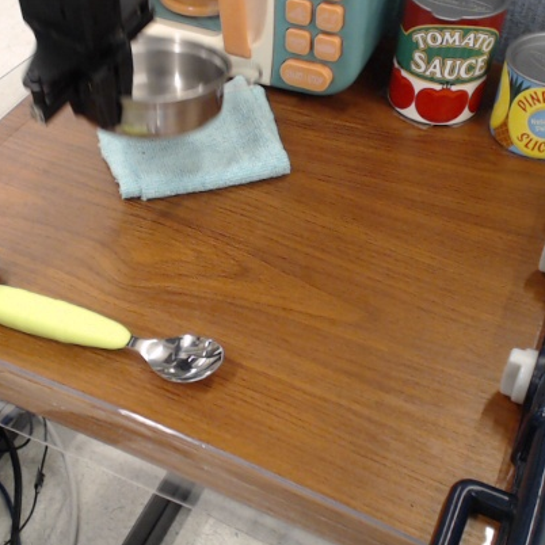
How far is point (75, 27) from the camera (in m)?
0.419
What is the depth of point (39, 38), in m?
0.429
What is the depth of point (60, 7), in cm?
41.3
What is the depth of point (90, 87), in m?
0.442
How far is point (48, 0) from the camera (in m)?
0.414
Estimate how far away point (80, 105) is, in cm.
47.9
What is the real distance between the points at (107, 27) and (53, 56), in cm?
3.2
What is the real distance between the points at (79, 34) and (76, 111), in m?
0.068
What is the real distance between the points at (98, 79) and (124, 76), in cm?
2.9
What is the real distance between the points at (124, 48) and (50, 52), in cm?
4.5
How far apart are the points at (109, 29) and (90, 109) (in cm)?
5.9
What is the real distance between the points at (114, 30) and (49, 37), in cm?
3.4
